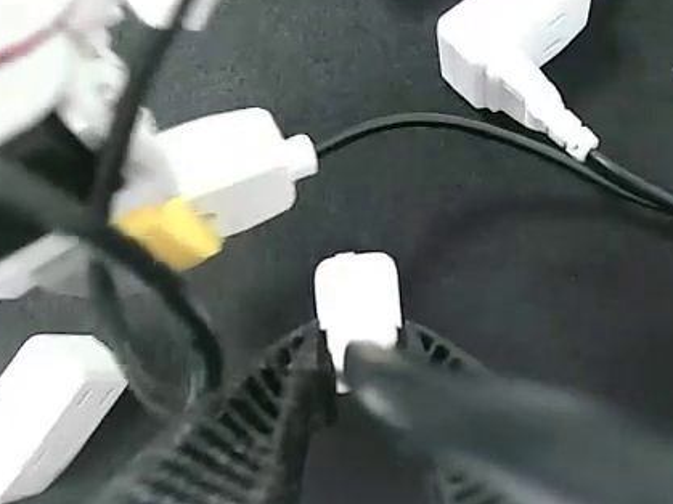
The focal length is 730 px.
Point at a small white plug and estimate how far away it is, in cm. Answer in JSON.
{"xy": [232, 161], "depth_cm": 18.0}
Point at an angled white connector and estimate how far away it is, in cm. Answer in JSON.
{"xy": [514, 24], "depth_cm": 20.6}
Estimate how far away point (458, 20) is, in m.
0.210
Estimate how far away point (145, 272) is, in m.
0.139
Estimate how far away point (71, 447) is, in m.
0.214
